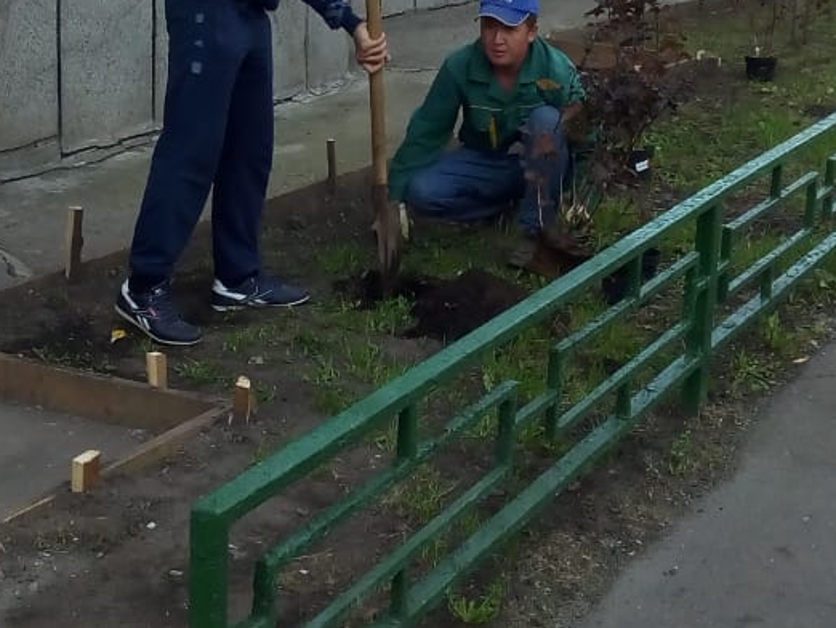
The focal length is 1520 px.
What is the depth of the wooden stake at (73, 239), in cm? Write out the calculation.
Opposite edges: (77, 205), (72, 281)
Real size ≈ 23.7 cm
Size in pixels = sqrt((77 - 72)^2 + (281 - 205)^2) = 76 px
Distance from the camera = focal length * real size / size in pixels = 1520 * 23.7 / 76 = 474.0 cm
